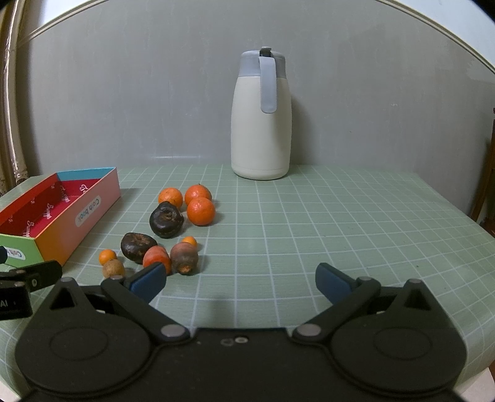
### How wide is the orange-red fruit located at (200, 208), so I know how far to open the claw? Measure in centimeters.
~3.8 cm

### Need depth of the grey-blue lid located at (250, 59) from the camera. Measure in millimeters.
~366 mm

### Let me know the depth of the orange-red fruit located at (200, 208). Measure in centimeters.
~30.4 cm

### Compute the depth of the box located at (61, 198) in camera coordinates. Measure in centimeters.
~38.0 cm

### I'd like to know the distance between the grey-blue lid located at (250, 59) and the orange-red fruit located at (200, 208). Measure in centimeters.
~29.8 cm

